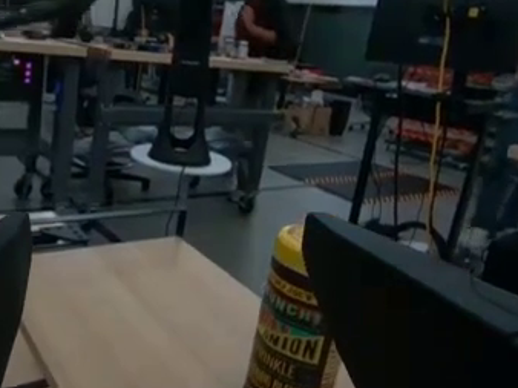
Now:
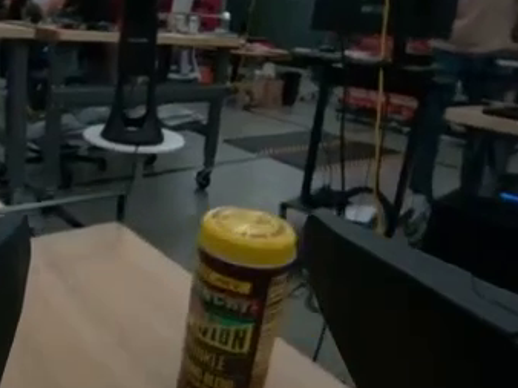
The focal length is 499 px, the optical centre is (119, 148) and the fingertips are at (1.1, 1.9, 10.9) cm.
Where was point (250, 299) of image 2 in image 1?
[319, 312]
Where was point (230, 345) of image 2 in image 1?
[301, 355]
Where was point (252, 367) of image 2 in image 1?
[321, 377]
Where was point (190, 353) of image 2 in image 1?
[259, 360]
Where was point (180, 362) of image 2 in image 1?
[247, 369]
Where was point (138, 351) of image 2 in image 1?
[204, 357]
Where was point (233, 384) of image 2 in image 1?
out of view
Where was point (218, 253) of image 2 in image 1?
[293, 266]
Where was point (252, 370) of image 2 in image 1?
[321, 380]
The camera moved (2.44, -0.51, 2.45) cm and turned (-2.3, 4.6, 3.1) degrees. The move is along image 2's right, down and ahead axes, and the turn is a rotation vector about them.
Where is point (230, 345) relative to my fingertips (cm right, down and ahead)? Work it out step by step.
Match in image 1: (301, 355)
Lens distortion: small
Without the rotation = (301, 355) rotated by (2.3, -4.6, -3.1) degrees = (264, 318)
Disparity in x = 264 - 230 = 34 px
Pixels from centre = 264 - 119 = 145 px
Depth = (focal length * move right - pixels from centre * move ahead) / disparity = (499 * 2.44 - 145 * 2.45) / 34 = (1217.56 - 355.25) / 34 = 862.31 / 34 = 25.4 cm
Right of the camera = (x - centre x) * depth / focal length = (230 - 119) * 25.4 / 499 = 5.7 cm
Down from the camera = (y - centre y) * depth / focal length = (345 - 148) * 25.4 / 499 = 10.0 cm
Offset = (right, down, depth) - fingertips = (5.7, 10.0, 25.4) - (1.1, 1.9, 10.9) = (4.6, 8.1, 14.5) cm
Would closing now pinch that exact spot? no
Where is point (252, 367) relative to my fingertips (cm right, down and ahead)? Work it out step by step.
Match in image 1: (321, 377)
Lens distortion: small
Without the rotation = (321, 377) rotated by (2.3, -4.6, -3.1) degrees = (284, 337)
Disparity in x = 284 - 252 = 32 px
Pixels from centre = 284 - 119 = 165 px
Depth = (focal length * move right - pixels from centre * move ahead) / disparity = (499 * 2.44 - 165 * 2.45) / 32 = (1217.56 - 404.25) / 32 = 813.31 / 32 = 25.4 cm
Right of the camera = (x - centre x) * depth / focal length = (252 - 119) * 25.4 / 499 = 6.8 cm
Down from the camera = (y - centre y) * depth / focal length = (367 - 148) * 25.4 / 499 = 11.1 cm
Offset = (right, down, depth) - fingertips = (6.8, 11.1, 25.4) - (1.1, 1.9, 10.9) = (5.7, 9.2, 14.5) cm
Would closing now pinch that exact spot? no
